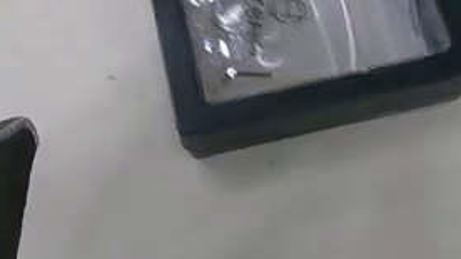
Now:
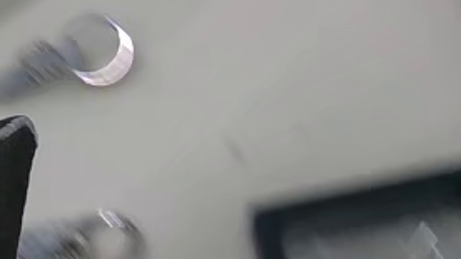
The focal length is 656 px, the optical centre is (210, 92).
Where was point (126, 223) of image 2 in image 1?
out of view
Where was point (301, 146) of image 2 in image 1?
out of view
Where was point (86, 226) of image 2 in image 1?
out of view
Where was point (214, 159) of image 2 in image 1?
out of view
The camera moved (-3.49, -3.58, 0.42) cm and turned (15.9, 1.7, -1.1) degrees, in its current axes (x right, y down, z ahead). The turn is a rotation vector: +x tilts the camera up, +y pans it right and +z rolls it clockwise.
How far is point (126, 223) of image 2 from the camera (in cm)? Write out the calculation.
In image 1: out of view, so can't triangulate
Depth ≈ 18.6 cm
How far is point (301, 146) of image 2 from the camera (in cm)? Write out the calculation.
In image 1: out of view, so can't triangulate
Depth ≈ 19.9 cm
